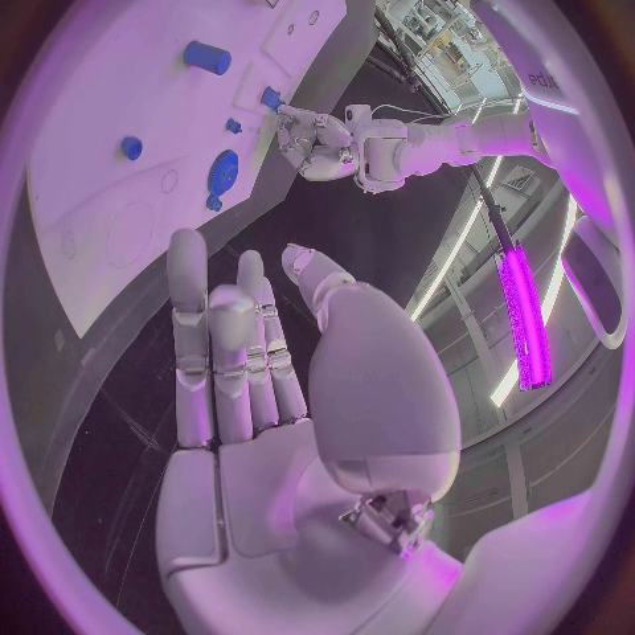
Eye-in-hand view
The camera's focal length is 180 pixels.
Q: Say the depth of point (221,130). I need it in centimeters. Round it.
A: Approx. 17 cm.
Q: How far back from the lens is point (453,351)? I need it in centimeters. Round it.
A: Approx. 205 cm.
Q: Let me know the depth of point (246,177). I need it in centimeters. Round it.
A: Approx. 32 cm.
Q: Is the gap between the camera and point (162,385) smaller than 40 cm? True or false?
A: False.
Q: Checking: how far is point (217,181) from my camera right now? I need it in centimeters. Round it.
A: Approx. 21 cm.
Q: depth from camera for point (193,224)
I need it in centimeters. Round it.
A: Approx. 23 cm.
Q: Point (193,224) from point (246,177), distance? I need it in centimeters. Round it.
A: Approx. 15 cm.
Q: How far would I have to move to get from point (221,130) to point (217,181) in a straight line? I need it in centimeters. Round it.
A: Approx. 6 cm.
